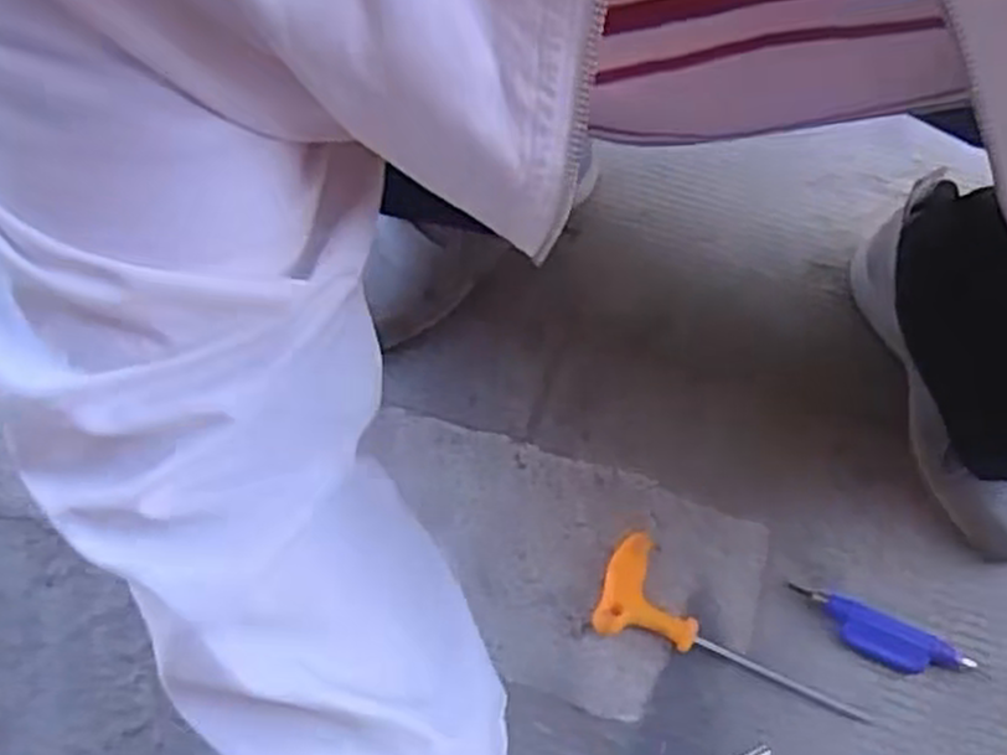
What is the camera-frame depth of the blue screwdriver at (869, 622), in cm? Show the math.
Edges: (786, 585), (978, 666)
True span across the line of sight: about 12.4 cm
Apparent span = sqrt((978 - 786)^2 + (666 - 585)^2) = 208 px
Focal length: about 970 px
Distance from the camera = focal length * true span / apparent span = 970 * 12.4 / 208 = 57.8 cm
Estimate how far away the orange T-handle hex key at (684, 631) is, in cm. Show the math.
Edges: (632, 532), (866, 723)
True span across the line of sight: about 18.0 cm
Apparent span = sqrt((866 - 632)^2 + (723 - 532)^2) = 302 px
Distance from the camera = focal length * true span / apparent span = 970 * 18.0 / 302 = 57.8 cm
